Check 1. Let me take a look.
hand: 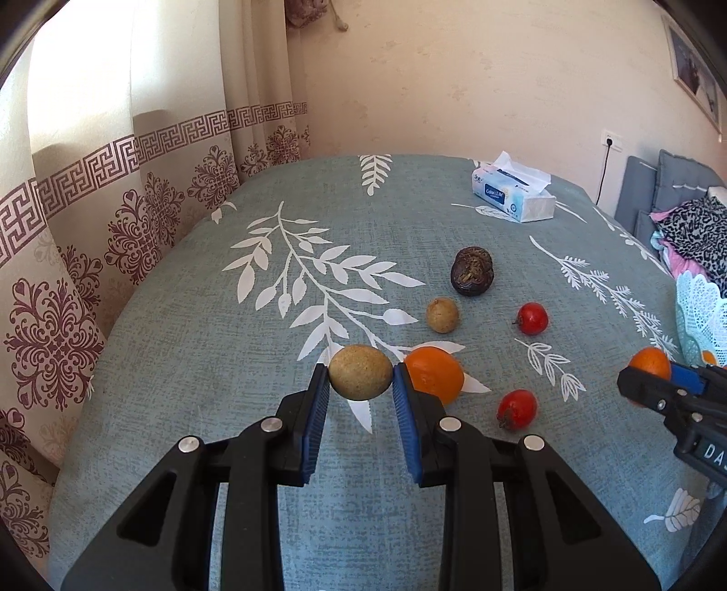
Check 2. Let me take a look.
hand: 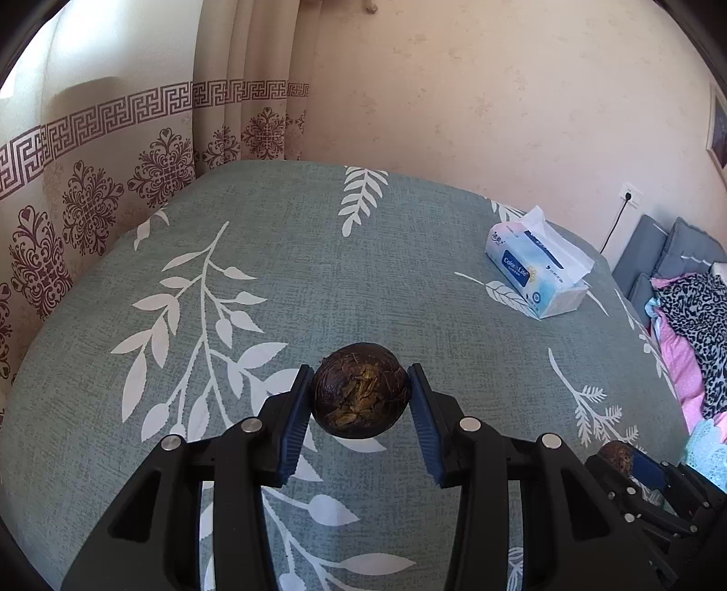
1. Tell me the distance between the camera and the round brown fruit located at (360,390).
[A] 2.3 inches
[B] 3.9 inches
B
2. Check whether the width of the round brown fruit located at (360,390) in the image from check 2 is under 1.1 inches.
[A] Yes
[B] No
B
